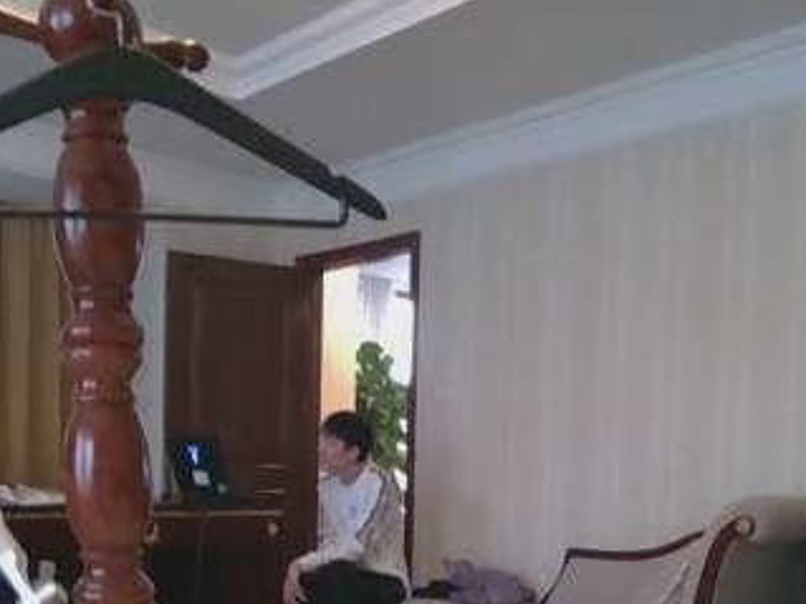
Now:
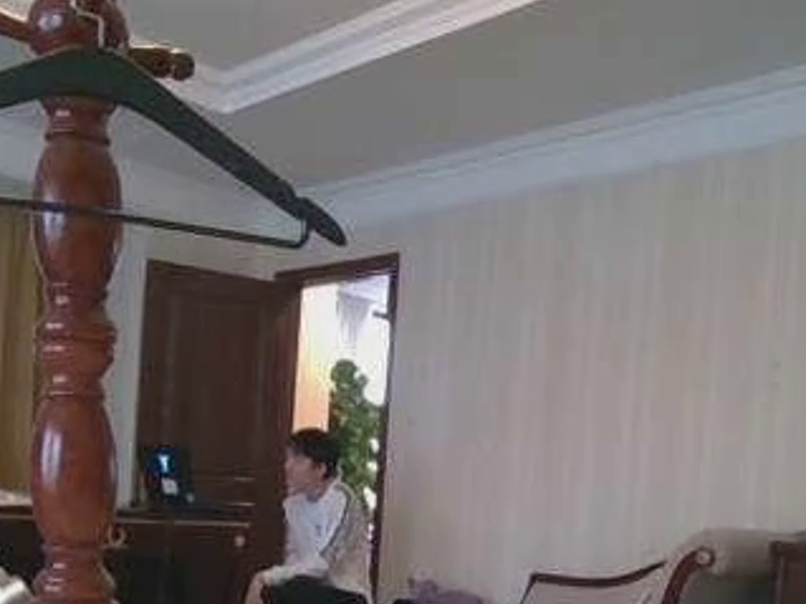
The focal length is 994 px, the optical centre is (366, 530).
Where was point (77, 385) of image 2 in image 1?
[106, 389]
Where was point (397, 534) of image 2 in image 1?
[431, 515]
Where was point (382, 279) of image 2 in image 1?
[403, 258]
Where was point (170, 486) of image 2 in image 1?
[201, 477]
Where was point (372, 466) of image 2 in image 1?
[402, 447]
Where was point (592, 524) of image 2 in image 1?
[627, 496]
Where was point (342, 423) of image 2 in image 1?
[369, 405]
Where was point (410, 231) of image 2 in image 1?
[430, 208]
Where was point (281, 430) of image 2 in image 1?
[309, 415]
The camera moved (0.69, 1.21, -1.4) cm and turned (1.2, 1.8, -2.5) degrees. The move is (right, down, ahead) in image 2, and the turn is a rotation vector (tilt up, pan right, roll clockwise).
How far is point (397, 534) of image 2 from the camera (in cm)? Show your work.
In image 1: (431, 515)
Lens distortion: small
Corrected for the turn = (431, 515) rotated by (-1.2, -1.8, 2.5) degrees = (400, 538)
Parallax in y = 538 - 534 = 4 px, too small to triangulate
Depth by eye: about 483.1 cm
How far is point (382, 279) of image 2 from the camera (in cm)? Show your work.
In image 1: (403, 258)
Lens distortion: small
Corrected for the turn = (403, 258) rotated by (-1.2, -1.8, 2.5) degrees = (383, 282)
Parallax in y = 282 - 279 = 3 px, too small to triangulate
Depth by eye: about 503.8 cm
